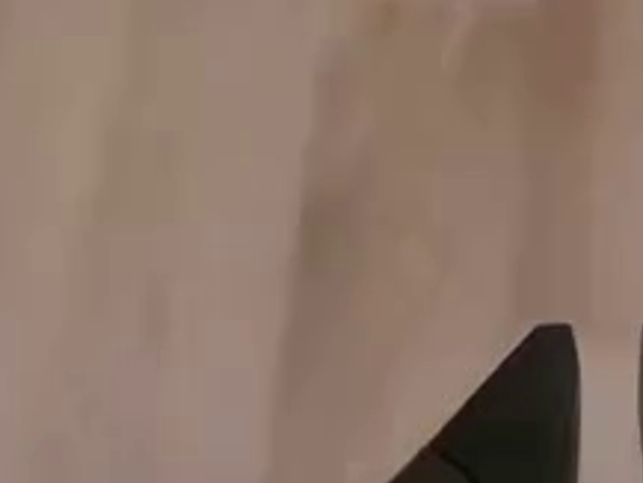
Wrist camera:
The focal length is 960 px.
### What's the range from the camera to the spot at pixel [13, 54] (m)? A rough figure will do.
0.23

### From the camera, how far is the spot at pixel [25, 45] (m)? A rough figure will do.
0.23

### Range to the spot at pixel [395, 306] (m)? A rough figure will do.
0.19

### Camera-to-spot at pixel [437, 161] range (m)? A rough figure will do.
0.20

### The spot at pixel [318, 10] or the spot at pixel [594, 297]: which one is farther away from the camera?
spot at pixel [318, 10]

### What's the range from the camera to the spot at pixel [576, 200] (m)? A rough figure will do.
0.19

